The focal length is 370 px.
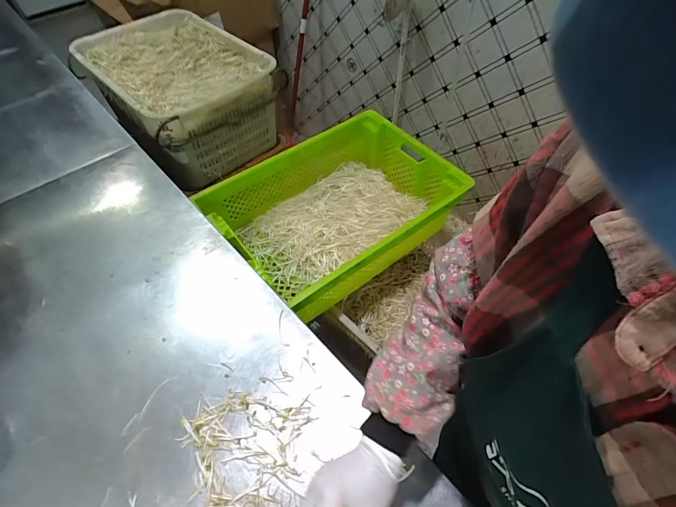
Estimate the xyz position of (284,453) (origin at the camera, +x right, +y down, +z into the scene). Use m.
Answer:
(-0.076, 0.281, 0.524)

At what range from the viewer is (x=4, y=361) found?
0.613m

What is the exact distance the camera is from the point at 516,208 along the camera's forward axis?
0.283m

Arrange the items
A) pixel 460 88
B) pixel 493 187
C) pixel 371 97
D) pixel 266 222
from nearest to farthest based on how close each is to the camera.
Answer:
pixel 266 222 < pixel 460 88 < pixel 493 187 < pixel 371 97

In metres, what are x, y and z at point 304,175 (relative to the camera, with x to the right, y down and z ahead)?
(-0.100, -0.234, 1.117)

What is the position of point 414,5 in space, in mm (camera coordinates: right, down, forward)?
(292, -943, 1419)

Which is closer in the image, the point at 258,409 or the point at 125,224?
the point at 258,409

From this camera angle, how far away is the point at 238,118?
1.082m

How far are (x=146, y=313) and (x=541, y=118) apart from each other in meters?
1.281

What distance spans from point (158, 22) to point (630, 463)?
1462 mm

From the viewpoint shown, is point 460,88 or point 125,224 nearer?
point 125,224

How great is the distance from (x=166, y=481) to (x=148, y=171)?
2.155 feet

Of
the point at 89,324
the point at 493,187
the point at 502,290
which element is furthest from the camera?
the point at 493,187

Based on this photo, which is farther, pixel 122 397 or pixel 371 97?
pixel 371 97

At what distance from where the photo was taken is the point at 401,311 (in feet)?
3.217

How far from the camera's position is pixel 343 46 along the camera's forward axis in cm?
153.9

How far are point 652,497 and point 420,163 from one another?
0.896 m

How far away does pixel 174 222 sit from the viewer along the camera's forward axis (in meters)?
0.779

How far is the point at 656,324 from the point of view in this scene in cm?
18.9

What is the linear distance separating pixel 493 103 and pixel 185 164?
1.058m

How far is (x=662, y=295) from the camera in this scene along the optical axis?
18.2 centimetres

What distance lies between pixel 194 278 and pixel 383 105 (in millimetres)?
1222

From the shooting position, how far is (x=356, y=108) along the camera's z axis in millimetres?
1819
